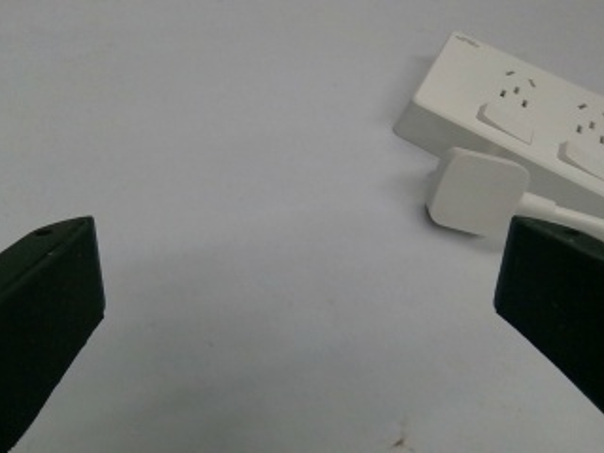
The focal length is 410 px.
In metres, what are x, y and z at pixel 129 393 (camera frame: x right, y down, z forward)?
(-0.059, 0.057, 0.136)

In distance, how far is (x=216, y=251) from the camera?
172mm

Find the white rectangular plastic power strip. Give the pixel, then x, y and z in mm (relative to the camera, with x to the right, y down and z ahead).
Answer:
[553,123], at (136, -56, 231)

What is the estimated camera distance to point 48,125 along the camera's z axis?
0.187m

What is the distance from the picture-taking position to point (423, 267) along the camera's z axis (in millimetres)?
192

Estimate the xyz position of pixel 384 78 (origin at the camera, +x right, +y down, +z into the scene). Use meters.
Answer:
(0.051, -0.094, 0.263)

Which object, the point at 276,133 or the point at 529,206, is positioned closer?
the point at 529,206

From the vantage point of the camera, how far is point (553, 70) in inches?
12.20

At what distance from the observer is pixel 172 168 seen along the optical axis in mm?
190

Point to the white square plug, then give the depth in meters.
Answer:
[478,189], 0.189 meters

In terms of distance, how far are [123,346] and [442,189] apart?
0.149m

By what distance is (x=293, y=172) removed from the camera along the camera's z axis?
20.5 centimetres

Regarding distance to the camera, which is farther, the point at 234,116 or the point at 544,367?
the point at 234,116

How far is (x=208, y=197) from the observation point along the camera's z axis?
18.6cm

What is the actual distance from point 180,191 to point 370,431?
4.93 inches

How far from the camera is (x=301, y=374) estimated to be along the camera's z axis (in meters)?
0.153

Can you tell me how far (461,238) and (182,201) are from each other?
135 mm

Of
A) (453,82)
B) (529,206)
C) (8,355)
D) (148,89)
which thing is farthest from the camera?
(453,82)
